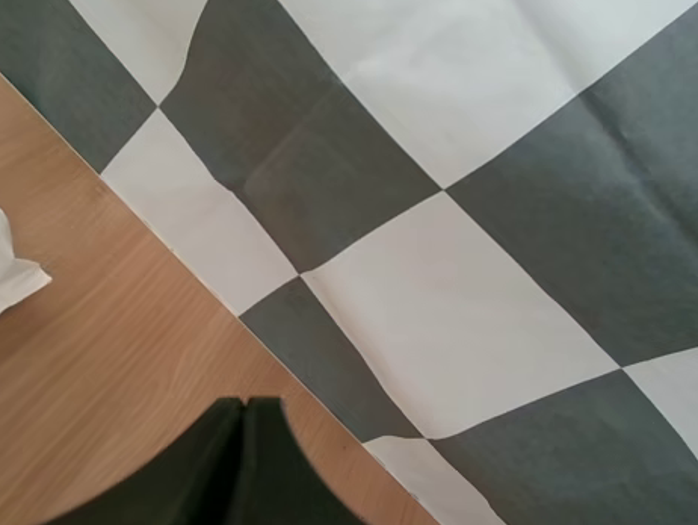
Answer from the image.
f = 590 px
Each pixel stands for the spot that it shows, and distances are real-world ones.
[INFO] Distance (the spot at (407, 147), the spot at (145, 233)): 0.247m
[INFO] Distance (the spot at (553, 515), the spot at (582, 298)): 0.202m
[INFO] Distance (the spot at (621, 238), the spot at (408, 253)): 0.115m
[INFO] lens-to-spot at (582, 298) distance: 0.329m
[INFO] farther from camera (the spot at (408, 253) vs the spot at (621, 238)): The spot at (408, 253)
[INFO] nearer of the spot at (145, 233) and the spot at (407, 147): The spot at (407, 147)
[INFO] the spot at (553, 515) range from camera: 0.440m
